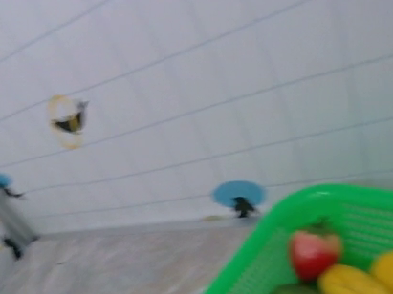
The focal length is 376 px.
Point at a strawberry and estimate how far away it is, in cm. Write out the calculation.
Location: (314, 251)
Opposite edges: (289, 254), (337, 260)
Size in the image = √((337 - 289)² + (260 - 254)²) = 48 px
True size ≈ 5.1 cm
Depth = focal length · true size / size in the image = 376 · 5.1 / 48 = 39.9 cm
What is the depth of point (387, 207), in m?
0.365
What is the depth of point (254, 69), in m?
0.456
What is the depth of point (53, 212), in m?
0.860
